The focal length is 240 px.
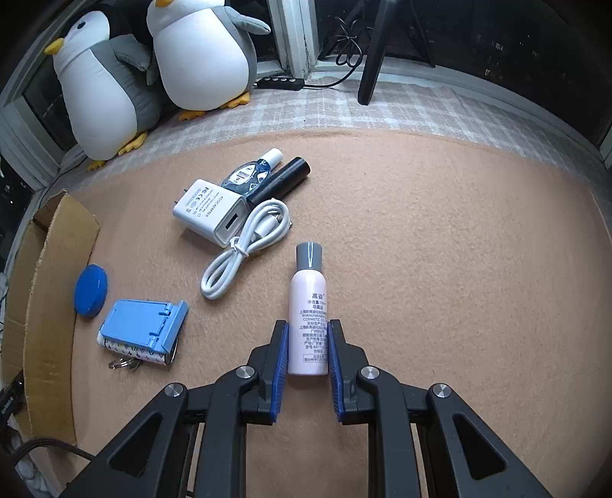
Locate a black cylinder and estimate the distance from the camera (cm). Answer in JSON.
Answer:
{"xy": [279, 182], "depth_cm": 15.8}

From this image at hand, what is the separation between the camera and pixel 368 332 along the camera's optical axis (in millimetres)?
125

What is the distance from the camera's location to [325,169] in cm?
17.6

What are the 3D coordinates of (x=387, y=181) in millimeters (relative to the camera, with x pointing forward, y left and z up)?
(165, -61, 65)

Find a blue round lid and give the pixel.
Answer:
(91, 285)

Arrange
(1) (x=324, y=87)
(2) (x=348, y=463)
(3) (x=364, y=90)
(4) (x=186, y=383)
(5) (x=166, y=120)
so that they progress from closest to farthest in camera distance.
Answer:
(2) (x=348, y=463)
(4) (x=186, y=383)
(3) (x=364, y=90)
(1) (x=324, y=87)
(5) (x=166, y=120)

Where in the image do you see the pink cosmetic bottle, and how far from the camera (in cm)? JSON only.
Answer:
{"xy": [309, 317], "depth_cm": 10.9}

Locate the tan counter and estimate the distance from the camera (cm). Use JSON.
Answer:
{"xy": [440, 230], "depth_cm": 14.5}

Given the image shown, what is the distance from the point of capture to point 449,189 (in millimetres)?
158

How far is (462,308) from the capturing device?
0.402 feet

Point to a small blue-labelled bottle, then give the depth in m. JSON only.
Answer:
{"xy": [253, 172], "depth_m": 0.160}

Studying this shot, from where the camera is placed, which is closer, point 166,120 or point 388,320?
point 388,320

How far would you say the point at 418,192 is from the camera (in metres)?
0.159

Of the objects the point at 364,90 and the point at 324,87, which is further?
the point at 324,87

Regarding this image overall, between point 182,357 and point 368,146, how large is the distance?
0.218 m

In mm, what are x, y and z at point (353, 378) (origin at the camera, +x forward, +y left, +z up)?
(75, -16, -39)

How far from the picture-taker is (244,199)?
5.89 inches

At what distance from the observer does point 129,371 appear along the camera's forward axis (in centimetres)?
12.7

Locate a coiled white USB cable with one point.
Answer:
(244,253)

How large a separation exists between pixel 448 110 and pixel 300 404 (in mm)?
342

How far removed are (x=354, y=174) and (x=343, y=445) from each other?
18.3cm

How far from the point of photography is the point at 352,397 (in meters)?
0.068

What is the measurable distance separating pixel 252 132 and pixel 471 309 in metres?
0.248
